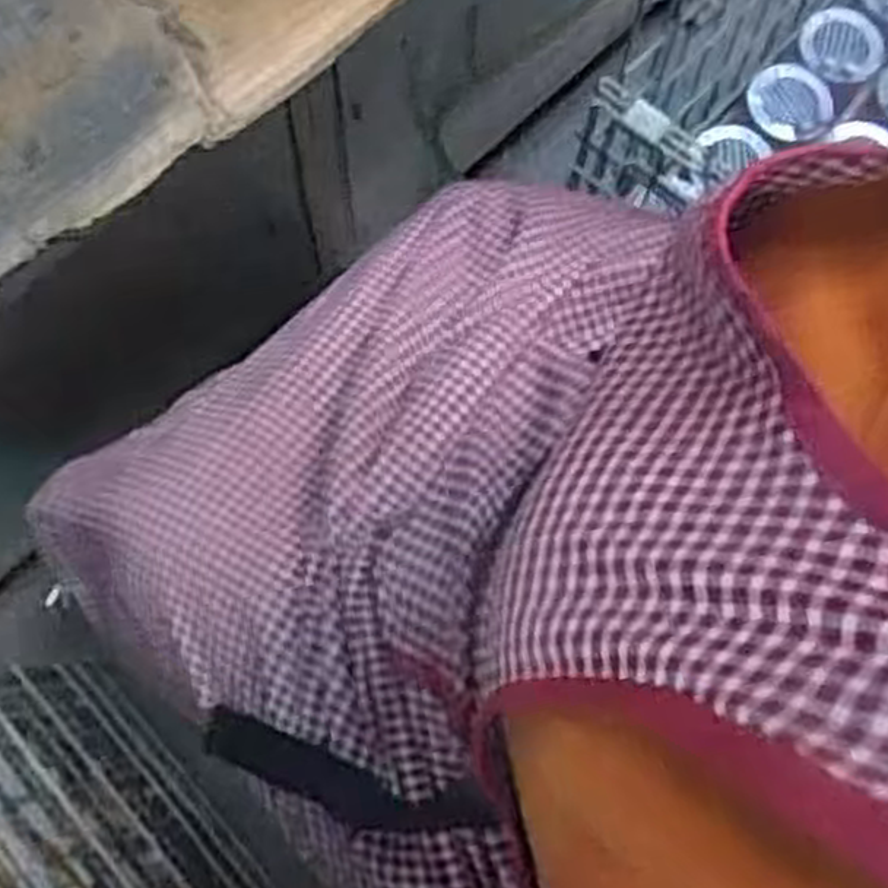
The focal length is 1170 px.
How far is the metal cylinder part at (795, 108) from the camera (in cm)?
119.8
